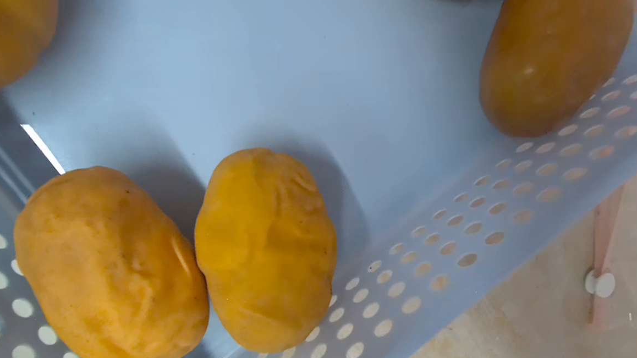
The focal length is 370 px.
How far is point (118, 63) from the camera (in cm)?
18.4
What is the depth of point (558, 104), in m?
0.175
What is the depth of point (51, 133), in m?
0.183
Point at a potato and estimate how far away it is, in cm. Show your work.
Location: (266, 247)
Opposite edges: (233, 154), (301, 342)
Size in the image = √((301 − 233)² + (342 − 154)²) = 200 px
Physical size ≈ 8.5 cm
Distance from the camera = focal length × physical size ÷ size in the image = 370 × 8.5 ÷ 200 = 15.7 cm
